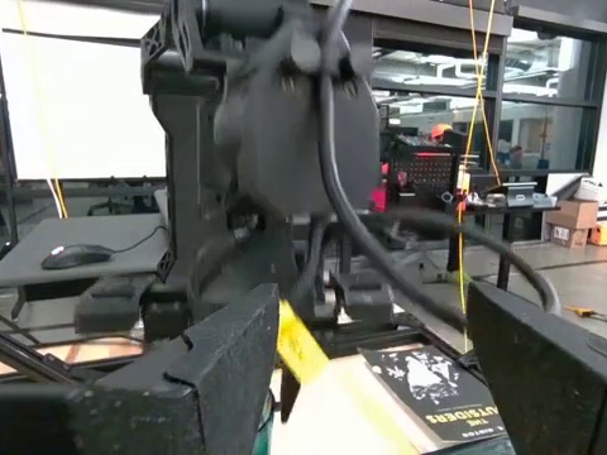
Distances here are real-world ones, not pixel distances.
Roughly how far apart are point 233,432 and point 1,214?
359.1cm

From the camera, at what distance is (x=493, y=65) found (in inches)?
151.76

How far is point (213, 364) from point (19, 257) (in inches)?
41.66

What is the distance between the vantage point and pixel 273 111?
15.5 centimetres

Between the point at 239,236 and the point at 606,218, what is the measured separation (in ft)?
17.23

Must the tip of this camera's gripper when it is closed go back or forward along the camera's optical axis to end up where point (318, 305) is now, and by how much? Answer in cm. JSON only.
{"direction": "forward", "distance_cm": 8.4}

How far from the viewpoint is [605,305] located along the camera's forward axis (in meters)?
2.81

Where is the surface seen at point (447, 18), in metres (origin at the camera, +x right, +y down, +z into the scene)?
(1.268, -1.848, 3.507)

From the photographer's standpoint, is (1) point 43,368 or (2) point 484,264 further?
(2) point 484,264

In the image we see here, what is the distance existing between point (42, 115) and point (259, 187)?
2.99 metres

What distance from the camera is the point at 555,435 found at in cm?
6.6

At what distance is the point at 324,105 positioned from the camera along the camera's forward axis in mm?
158

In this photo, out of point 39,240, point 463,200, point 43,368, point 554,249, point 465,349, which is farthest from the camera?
point 554,249

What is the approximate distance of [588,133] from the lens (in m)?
4.47

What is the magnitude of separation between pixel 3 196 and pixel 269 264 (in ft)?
11.35

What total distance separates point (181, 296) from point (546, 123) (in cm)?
511.8

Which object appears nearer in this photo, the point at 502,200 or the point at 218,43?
the point at 218,43

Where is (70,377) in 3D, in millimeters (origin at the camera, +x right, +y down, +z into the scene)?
(-287, 186, 531)

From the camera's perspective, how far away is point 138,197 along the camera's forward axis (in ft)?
9.85

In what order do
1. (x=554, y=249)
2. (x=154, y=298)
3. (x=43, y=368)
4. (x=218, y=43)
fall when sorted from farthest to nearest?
(x=554, y=249)
(x=43, y=368)
(x=154, y=298)
(x=218, y=43)

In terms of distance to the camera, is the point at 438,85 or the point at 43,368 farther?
the point at 438,85

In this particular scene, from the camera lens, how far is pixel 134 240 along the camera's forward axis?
1036mm

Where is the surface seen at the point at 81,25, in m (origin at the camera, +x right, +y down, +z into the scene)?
(-1.370, -1.252, 2.659)

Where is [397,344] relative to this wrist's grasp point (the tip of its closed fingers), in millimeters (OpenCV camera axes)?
(131, 168, 536)

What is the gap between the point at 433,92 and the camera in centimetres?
374.6

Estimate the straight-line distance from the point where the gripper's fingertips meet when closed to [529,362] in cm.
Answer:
4.1

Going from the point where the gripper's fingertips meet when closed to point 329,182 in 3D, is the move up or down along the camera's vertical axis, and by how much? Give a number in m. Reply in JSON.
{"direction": "up", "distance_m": 0.036}
